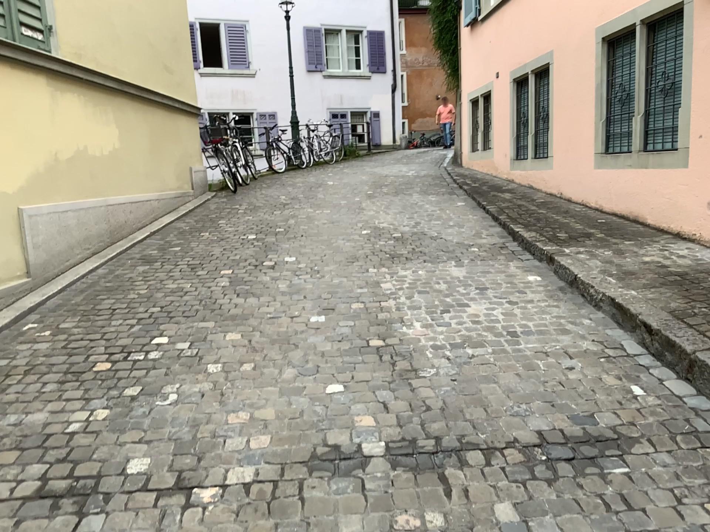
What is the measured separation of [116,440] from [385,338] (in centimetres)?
153

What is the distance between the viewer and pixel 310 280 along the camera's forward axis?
14.7ft

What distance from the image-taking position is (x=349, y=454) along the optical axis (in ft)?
7.59

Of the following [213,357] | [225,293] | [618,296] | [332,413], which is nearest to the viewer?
[332,413]

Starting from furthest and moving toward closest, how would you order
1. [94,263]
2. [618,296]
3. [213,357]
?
[94,263] > [618,296] > [213,357]

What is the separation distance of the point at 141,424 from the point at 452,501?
4.52ft

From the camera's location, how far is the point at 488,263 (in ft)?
15.8

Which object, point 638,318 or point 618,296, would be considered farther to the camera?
point 618,296

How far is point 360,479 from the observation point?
216 cm

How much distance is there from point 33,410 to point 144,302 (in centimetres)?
146

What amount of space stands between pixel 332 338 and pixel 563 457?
152 cm

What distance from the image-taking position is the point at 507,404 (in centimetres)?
262

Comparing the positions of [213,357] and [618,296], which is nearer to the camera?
[213,357]

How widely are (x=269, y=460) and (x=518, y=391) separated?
1.20 meters

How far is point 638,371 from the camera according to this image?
9.39ft

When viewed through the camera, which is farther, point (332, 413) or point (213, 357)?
point (213, 357)

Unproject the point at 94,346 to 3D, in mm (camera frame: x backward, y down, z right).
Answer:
(-3408, 463, -1471)

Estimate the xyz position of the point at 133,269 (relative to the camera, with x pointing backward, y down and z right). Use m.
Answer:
(-4.88, 0.02, -1.78)

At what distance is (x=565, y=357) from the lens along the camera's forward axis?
305 centimetres

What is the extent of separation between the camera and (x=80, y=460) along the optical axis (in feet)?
7.64

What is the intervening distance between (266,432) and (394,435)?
54 centimetres

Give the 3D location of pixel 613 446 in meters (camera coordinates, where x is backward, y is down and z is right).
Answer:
(-2.30, 0.70, 1.03)

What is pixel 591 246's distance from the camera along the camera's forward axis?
15.8 ft
